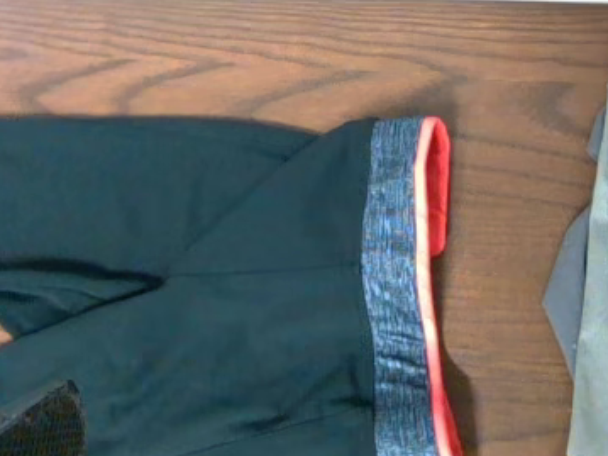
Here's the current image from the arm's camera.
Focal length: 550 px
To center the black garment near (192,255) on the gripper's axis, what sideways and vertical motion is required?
Move the gripper 5.0in to the left and 4.8in down.

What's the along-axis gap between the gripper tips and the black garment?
Approximately 11.9in.

